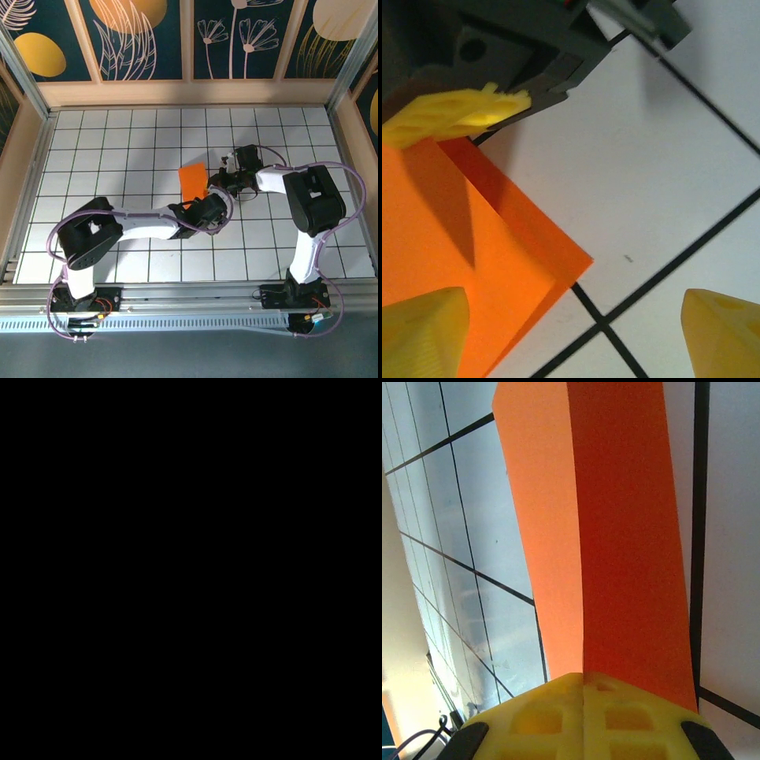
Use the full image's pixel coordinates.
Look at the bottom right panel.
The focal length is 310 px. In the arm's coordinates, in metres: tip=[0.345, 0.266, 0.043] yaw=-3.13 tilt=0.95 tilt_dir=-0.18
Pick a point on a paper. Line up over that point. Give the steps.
Paper: at (608, 524)
Where the gripper would land: (649, 655)
Error right in the image ≈ -0.003 m
Error up in the image ≈ 0.048 m
Image right, in the arm's axes = (cos(yaw), sin(yaw)) = (cos(-3.13), sin(-3.13)) = (-1.000, -0.012)
Image up, in the arm's axes = (-sin(yaw), cos(yaw)) = (0.012, -1.000)
Move = error right × image right + error up × image up = -0.003 × (-1.000, -0.012) + 0.048 × (0.012, -1.000) = (0.004, -0.048) m
New position = tip + move = (0.345, 0.266) + (0.004, -0.048) = (0.349, 0.218) m
Distance to move = √(0.004² + (-0.048)²) = 0.048 m
Lined up already (within 0.02 m)? 0.048 ≥ 0.02, so no
